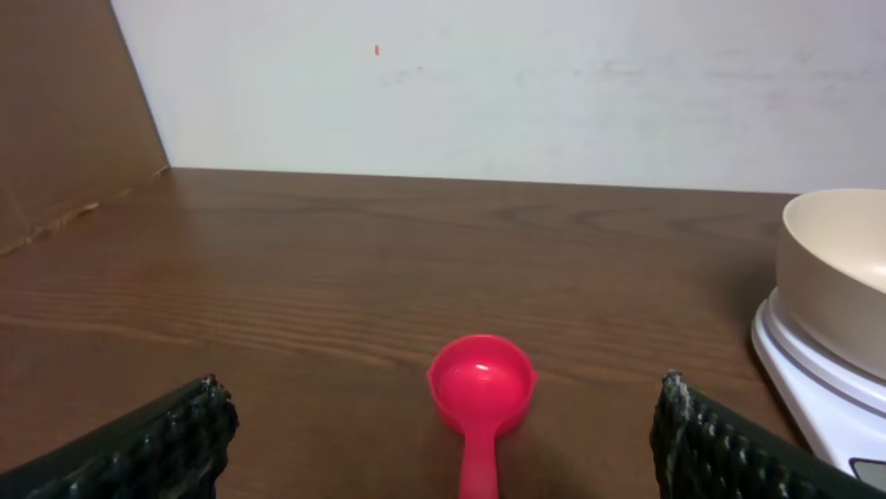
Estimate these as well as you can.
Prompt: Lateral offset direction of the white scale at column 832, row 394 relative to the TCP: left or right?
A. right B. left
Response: A.

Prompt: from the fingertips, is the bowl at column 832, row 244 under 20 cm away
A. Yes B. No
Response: B.

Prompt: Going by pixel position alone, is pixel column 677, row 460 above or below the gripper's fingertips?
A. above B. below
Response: B.

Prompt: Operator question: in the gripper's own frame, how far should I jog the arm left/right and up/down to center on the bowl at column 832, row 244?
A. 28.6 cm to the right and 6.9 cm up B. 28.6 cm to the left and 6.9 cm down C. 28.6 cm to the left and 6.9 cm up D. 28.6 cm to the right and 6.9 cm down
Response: D.

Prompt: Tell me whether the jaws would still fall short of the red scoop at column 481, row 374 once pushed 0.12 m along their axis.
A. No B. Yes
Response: B.

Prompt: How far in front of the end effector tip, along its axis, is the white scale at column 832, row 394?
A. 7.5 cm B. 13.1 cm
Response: B.

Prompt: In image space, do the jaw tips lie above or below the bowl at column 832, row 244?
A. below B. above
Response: A.

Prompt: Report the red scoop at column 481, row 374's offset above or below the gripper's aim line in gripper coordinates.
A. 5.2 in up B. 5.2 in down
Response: B.

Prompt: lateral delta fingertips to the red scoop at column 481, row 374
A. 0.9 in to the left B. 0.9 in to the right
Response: B.

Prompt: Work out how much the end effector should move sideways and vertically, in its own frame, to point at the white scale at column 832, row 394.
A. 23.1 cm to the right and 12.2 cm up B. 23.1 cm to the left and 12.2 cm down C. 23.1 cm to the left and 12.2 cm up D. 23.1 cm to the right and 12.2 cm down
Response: D.

